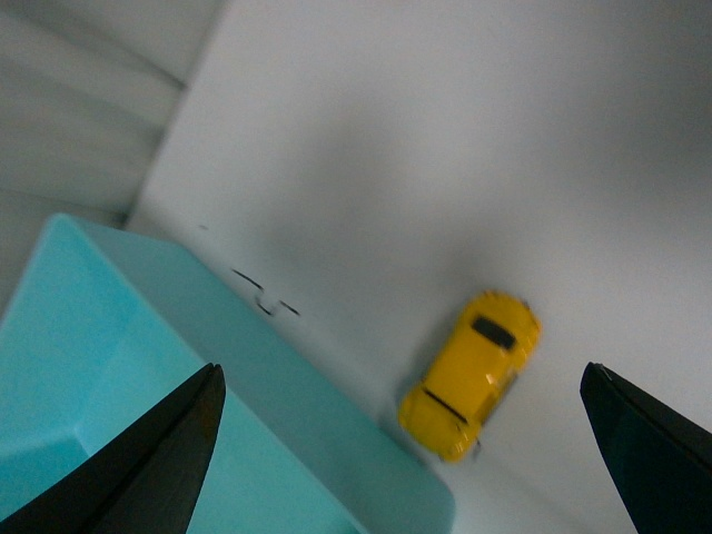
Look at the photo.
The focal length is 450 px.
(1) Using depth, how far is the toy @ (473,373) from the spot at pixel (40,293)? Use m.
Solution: around 0.293 m
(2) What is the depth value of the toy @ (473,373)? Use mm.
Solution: around 239 mm
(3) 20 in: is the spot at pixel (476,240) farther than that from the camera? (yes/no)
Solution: no
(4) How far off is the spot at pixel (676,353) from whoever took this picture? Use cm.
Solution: around 23.5 cm
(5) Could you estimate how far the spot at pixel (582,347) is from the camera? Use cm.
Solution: around 25.2 cm
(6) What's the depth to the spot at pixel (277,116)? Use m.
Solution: around 0.350 m
